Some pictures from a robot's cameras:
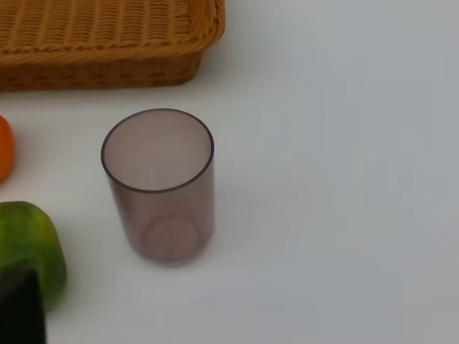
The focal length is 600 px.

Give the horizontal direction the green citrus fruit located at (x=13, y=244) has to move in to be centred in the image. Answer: right
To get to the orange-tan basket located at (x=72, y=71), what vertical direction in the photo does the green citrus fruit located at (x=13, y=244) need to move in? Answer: up
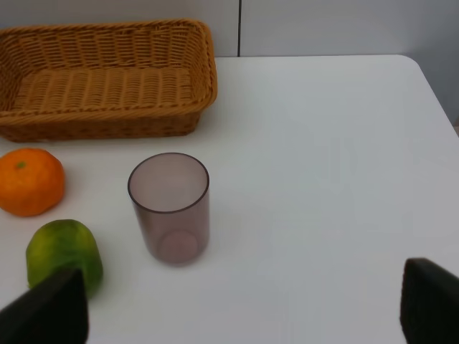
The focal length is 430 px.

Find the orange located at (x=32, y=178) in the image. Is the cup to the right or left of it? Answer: right
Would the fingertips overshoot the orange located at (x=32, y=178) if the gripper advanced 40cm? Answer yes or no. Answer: yes
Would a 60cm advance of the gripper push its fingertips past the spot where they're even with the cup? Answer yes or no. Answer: yes
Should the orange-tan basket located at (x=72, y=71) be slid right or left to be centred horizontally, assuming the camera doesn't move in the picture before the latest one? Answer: right
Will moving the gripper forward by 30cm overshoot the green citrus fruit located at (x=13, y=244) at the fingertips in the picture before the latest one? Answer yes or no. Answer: yes
